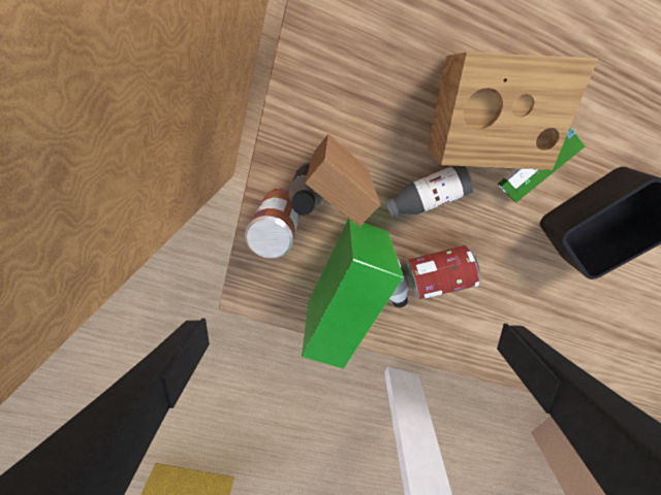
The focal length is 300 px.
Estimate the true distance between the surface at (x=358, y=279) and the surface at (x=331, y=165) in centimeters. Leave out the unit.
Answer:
17.0
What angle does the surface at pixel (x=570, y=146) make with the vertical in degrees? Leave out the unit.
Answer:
90
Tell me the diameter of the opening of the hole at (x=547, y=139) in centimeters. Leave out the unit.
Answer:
2.8
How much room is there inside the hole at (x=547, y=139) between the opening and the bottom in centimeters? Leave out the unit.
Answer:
1.6
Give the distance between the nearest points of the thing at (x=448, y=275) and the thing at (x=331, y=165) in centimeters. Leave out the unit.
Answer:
16.4
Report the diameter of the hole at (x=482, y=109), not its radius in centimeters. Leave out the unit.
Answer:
4.7
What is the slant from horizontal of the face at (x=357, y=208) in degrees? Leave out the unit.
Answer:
0
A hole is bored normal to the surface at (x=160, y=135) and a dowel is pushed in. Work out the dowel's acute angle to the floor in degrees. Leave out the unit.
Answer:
0
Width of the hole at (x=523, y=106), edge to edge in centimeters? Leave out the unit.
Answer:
2.6
